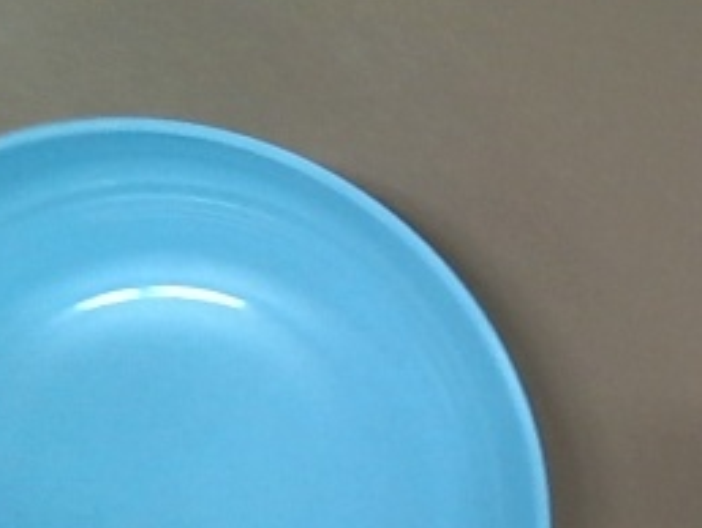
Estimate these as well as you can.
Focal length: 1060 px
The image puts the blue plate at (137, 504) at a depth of 285mm.
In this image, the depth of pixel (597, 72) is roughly 267mm.
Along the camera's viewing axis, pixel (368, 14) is 277mm out.
